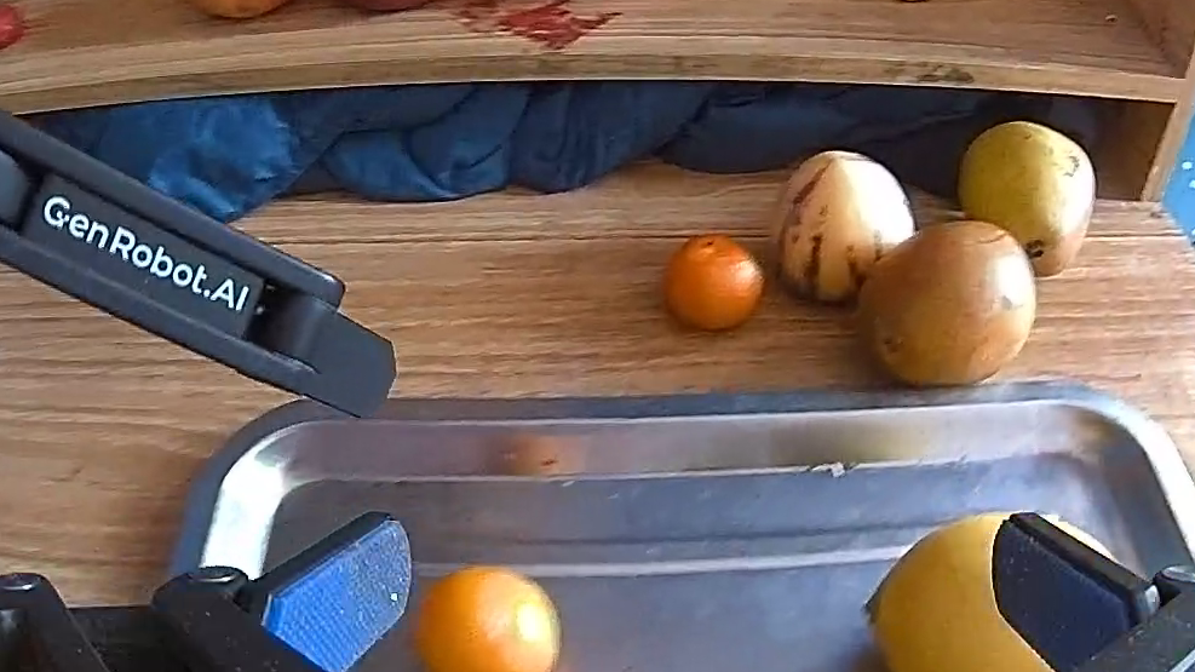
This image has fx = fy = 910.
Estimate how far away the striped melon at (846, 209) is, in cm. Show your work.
Real size: about 5.5 cm
Endpoints: (778, 279), (886, 169)
Size in the image = sqrt((886 - 778)^2 + (279 - 169)^2) = 154 px
Distance from the camera = focal length * real size / size in the image = 910 * 5.5 / 154 = 32.5 cm
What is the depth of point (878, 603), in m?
0.212
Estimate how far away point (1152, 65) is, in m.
0.360
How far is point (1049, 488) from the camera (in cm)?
27.0
